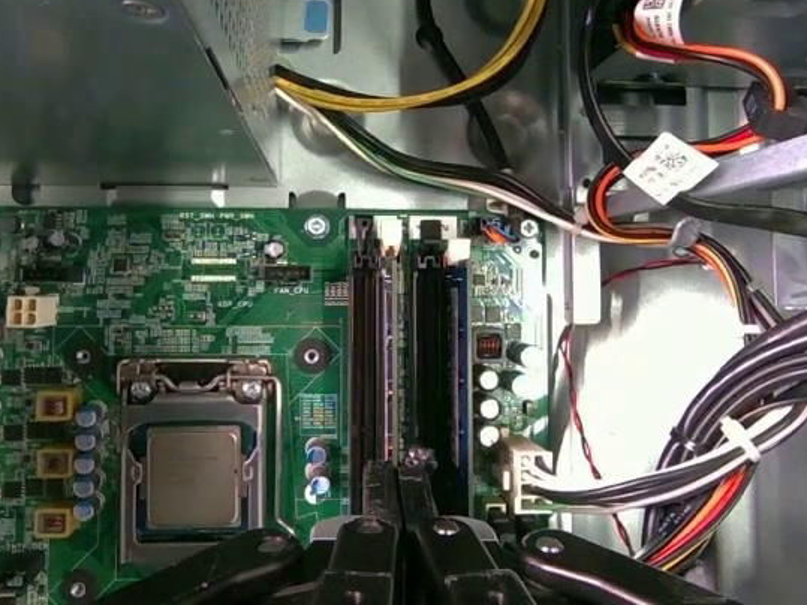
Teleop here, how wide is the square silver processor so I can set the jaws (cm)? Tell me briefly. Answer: 2.9 cm wide.
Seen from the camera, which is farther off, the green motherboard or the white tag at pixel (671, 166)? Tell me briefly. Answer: The green motherboard is more distant.
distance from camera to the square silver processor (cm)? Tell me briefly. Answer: It's roughly 18.9 cm from the lens.
